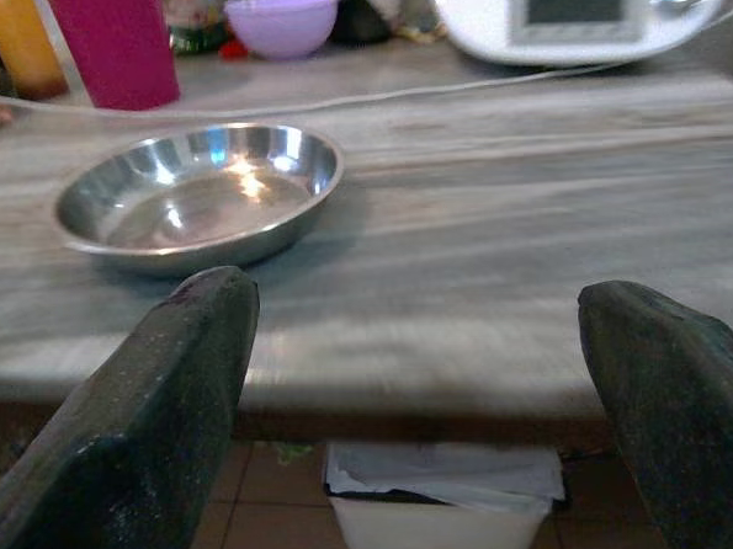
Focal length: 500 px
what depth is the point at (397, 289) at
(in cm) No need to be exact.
The camera is 21 cm from the point at (397, 289).
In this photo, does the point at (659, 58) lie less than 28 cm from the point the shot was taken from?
No.
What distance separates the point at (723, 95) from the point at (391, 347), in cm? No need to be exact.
It's about 35 cm.
